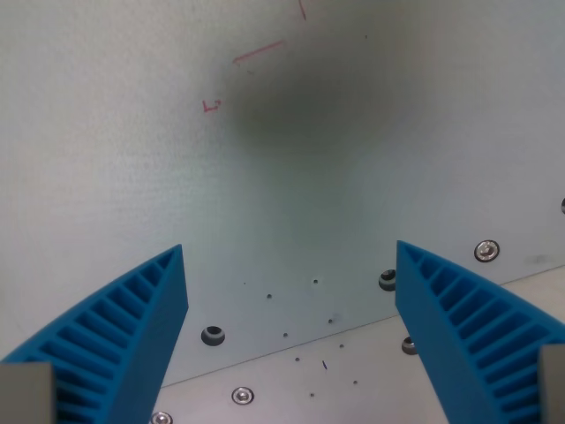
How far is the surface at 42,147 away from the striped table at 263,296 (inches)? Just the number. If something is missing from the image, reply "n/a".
n/a
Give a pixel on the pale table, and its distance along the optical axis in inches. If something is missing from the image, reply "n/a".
106,160, 13.8 inches
